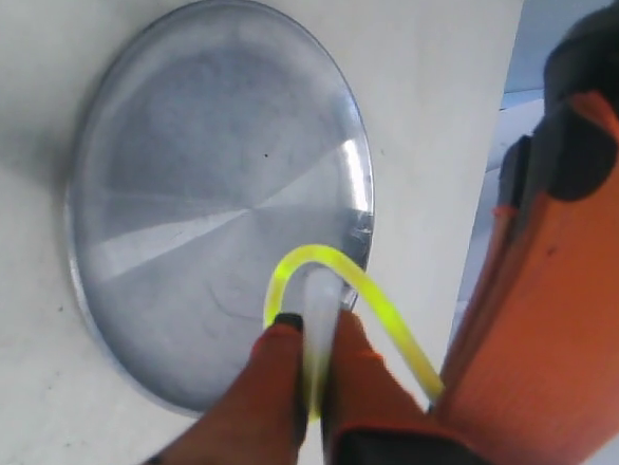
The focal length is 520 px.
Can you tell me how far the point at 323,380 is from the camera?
0.10 m

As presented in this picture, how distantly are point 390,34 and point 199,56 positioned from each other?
0.751 ft

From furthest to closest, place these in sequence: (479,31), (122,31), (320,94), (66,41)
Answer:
(479,31)
(320,94)
(122,31)
(66,41)

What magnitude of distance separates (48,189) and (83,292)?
0.05m

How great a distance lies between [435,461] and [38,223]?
0.759 feet

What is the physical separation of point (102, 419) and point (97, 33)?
0.20m

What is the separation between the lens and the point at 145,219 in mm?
286

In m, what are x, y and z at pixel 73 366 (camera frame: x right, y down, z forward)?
(-0.116, 0.066, 0.264)

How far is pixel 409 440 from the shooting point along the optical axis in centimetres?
7.0

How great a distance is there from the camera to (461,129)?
23.50 inches

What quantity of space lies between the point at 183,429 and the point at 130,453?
0.113 feet

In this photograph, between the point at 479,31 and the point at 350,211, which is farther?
the point at 479,31

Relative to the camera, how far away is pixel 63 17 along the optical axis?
24.8 cm

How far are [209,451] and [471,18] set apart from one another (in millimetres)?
634

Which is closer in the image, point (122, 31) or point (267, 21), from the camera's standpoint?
point (122, 31)

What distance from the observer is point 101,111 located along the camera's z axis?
25.5 centimetres

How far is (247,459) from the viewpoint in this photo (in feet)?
0.21

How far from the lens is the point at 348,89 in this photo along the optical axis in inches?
15.56

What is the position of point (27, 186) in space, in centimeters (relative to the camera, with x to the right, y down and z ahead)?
(-12.8, -2.1, 24.1)

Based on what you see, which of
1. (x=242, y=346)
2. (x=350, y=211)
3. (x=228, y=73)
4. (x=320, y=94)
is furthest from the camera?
(x=350, y=211)

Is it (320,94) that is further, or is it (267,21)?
(320,94)

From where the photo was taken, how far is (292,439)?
0.07 m

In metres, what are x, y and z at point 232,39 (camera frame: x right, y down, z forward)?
(-0.047, -0.119, 0.318)
